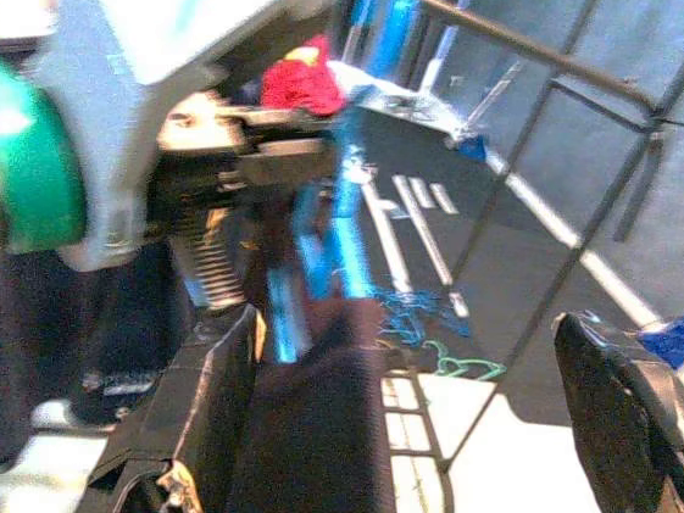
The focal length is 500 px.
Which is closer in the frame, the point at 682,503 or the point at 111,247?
the point at 682,503

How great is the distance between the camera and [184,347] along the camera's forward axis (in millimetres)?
83

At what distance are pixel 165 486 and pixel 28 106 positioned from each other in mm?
106

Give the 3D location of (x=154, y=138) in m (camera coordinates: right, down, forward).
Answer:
(-0.044, -0.027, 0.116)

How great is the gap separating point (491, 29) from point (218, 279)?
0.51 m

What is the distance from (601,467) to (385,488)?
1.69 inches

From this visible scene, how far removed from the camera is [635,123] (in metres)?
0.72

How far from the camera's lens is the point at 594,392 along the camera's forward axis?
8.5 centimetres

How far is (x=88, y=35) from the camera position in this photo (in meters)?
0.10

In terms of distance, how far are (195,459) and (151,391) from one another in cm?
1.4

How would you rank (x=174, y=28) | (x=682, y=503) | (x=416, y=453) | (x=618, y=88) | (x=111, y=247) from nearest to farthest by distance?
(x=682, y=503), (x=174, y=28), (x=111, y=247), (x=618, y=88), (x=416, y=453)

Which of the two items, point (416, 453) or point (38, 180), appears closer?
point (38, 180)

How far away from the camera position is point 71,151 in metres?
0.13

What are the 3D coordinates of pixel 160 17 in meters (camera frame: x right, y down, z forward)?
(-0.035, -0.046, 0.096)

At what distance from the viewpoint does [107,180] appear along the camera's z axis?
122 mm

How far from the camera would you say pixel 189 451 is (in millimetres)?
66

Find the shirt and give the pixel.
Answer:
(316, 463)

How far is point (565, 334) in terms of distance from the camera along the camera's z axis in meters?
0.10
